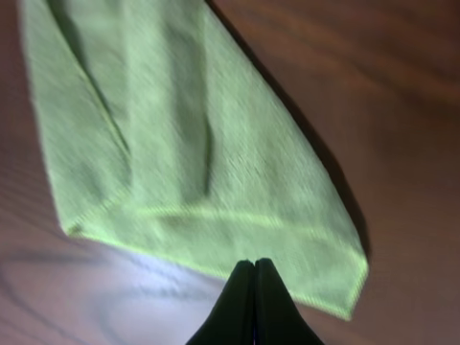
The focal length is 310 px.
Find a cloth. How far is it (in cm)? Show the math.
Pixel: (190, 180)
Endpoints: (157, 256), (226, 31)
Size in pixels = √((226 - 157)² + (256 - 31)²) = 235 px
True size ≈ 17.1 cm
Depth = focal length × true size / size in pixels = 310 × 17.1 / 235 = 22.6 cm
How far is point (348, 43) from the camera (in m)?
0.21
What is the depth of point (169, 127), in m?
0.19
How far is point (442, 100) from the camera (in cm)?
20.4
